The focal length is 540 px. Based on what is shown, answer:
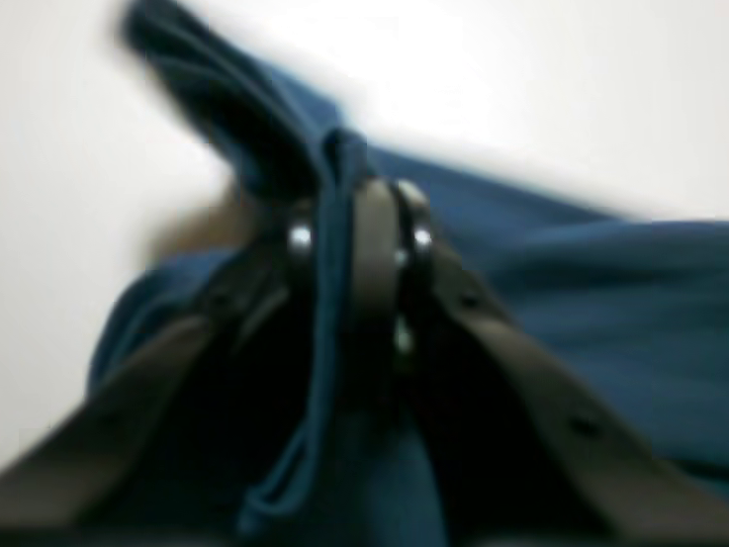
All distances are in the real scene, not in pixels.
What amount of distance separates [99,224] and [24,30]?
111mm

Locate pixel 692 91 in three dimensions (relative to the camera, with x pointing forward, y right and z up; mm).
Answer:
(237, 144, 80)

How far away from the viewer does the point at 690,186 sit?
22.1 cm

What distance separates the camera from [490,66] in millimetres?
240

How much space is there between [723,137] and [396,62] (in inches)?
5.63

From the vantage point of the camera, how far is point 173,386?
68 millimetres

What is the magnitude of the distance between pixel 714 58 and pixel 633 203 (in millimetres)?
89

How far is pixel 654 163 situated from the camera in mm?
224

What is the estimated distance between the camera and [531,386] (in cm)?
7.0

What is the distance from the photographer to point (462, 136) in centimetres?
22.6

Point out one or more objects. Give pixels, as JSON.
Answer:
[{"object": "T-shirt", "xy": [692, 316]}]

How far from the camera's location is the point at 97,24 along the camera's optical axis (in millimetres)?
240

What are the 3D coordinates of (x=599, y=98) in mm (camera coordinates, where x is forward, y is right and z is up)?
(235, 102, 77)

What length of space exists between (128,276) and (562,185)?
0.17m

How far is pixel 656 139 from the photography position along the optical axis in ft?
0.75
